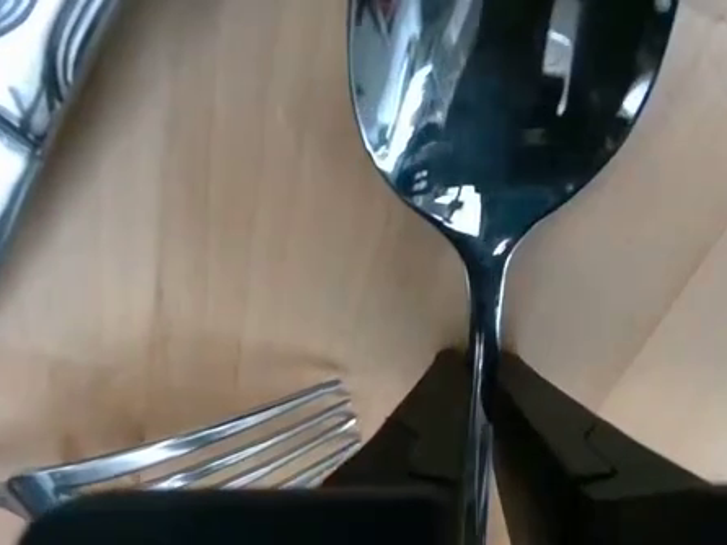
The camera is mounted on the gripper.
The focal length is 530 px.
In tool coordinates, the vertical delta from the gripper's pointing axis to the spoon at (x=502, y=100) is 5 cm up.
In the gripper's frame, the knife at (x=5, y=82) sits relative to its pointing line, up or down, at 6 cm up.
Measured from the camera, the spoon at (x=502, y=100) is 7 cm away.
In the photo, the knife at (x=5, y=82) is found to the left of the gripper.
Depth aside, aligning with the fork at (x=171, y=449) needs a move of 7 cm to the left and 2 cm down.
